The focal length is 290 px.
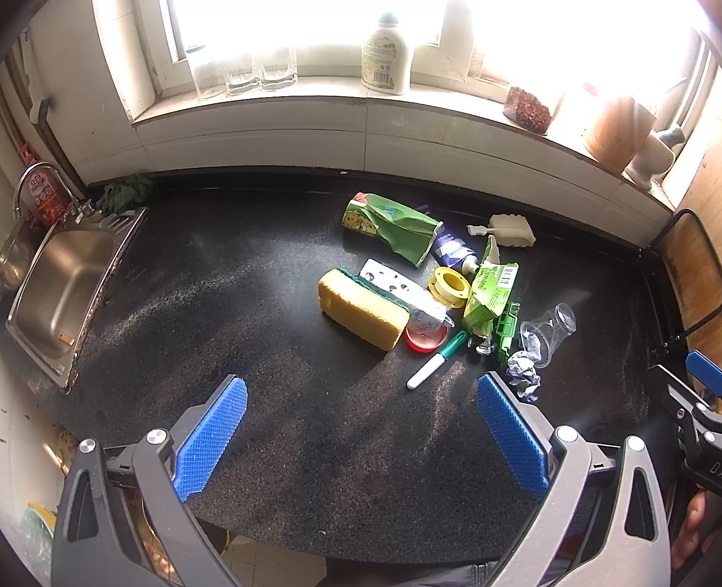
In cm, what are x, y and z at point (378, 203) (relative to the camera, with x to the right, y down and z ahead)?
(2.4, -12.6, 38.4)

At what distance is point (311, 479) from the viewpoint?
25.8 centimetres

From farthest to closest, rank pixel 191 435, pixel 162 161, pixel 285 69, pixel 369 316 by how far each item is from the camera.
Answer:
pixel 162 161 > pixel 285 69 > pixel 369 316 > pixel 191 435

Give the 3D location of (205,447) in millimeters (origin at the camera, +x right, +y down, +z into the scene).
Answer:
(-51, 51, 74)

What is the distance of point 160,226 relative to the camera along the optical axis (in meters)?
0.43

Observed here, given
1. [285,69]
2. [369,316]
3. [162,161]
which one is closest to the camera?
[369,316]

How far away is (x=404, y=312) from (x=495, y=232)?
23.2cm

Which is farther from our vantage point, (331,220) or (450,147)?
(331,220)

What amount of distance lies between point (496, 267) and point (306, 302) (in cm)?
25.6

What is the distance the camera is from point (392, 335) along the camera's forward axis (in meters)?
0.29

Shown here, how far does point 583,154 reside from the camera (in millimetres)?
302

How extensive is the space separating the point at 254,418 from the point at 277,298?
15.6cm

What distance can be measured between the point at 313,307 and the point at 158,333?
0.23 m

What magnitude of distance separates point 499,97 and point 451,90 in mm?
82

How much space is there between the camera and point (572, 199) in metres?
0.38

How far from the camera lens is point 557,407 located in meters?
0.30

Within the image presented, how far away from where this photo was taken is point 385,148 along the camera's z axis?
1.278 feet

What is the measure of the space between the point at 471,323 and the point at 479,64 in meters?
0.40

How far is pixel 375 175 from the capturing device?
430mm

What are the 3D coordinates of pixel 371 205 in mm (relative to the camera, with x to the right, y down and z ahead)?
(14, -120, 378)

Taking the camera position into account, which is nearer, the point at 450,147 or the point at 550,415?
the point at 550,415

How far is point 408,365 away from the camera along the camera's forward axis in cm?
32.7

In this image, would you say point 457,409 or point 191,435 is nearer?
point 191,435
